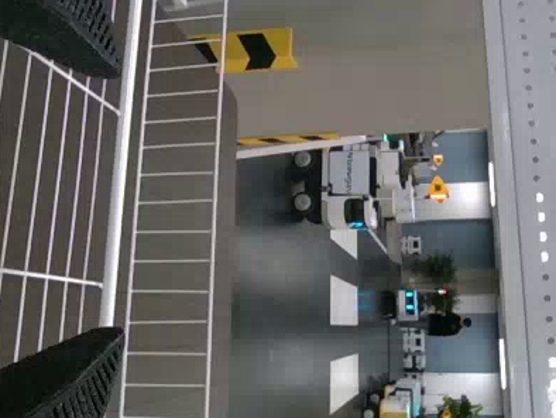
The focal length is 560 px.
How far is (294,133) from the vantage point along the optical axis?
2371 mm

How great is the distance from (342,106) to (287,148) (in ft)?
1.943

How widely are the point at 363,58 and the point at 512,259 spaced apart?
135.4cm

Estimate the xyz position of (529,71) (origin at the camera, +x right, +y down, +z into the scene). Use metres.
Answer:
(0.215, -0.118, 0.453)

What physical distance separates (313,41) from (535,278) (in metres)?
1.363

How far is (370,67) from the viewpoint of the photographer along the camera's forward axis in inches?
68.11

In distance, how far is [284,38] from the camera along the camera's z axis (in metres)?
1.668

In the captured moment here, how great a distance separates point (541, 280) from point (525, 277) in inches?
0.47

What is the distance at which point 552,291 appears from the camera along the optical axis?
0.413m

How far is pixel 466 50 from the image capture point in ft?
5.220

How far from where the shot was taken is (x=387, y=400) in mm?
7831

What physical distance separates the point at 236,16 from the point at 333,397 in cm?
532.1

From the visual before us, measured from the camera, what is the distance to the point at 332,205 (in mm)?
4572

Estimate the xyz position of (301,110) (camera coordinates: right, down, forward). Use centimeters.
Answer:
(9.1, -37.4, 211.2)

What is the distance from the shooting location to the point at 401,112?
2.074m

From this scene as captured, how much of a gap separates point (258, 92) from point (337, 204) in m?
2.670

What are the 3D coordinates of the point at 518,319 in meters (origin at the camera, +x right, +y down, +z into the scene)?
(0.186, 0.086, 0.415)

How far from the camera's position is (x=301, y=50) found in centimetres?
166.5
